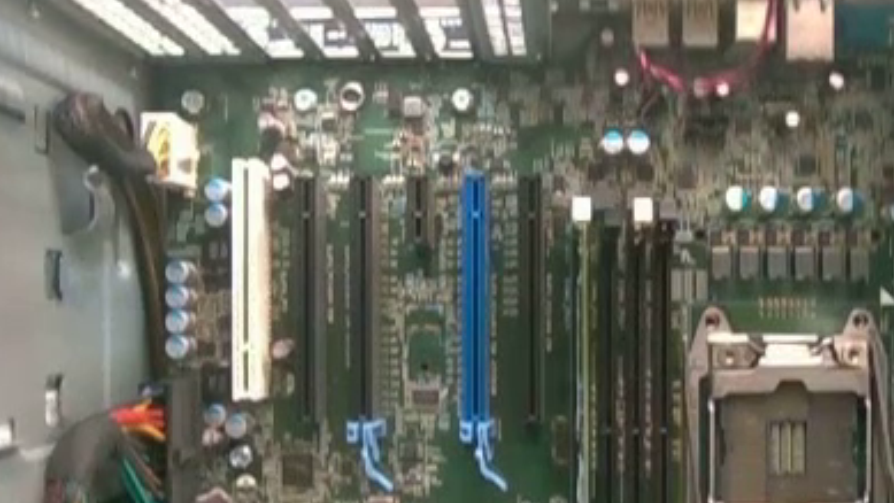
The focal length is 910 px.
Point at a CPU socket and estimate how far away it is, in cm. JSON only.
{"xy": [794, 478], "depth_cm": 34.3}
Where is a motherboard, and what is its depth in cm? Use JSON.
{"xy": [584, 359], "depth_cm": 34.0}
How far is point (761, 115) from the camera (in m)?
0.34
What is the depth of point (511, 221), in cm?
34.2
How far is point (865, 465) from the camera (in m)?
0.34
